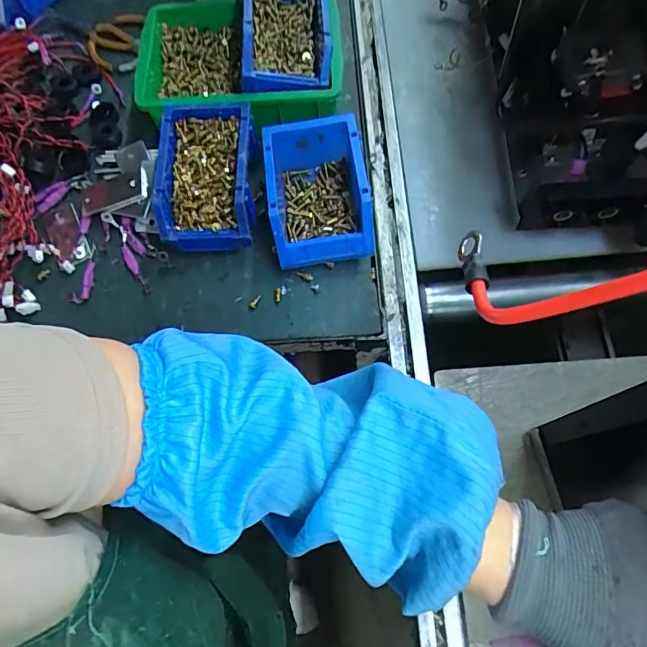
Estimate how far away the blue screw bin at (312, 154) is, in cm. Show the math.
Edge pixels: (306, 120), (329, 261)
True size ~ 16.8 cm
Size in the image = sqrt((329 - 306)**2 + (261 - 120)**2) = 143 px
Focal length ~ 460 px
Depth = focal length * true size / size in the image = 460 * 16.8 / 143 = 54.0 cm
